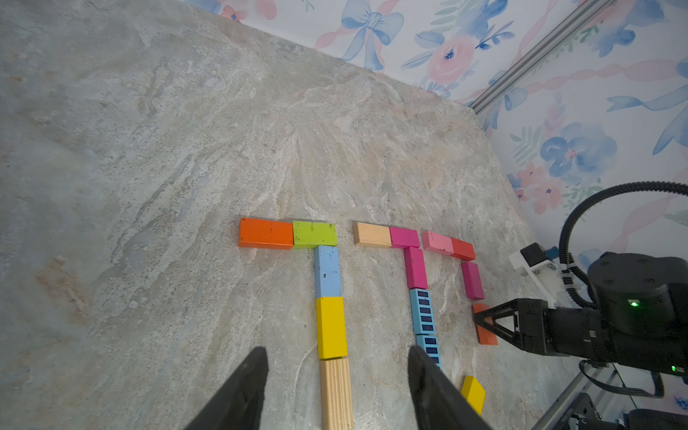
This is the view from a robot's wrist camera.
Lateral offset direction of the pink block relative to the TCP: left or right? Return JSON.
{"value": "right"}
Looking at this photo, what's the depth of the pink block? In meters, please. Return JSON.
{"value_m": 0.423}
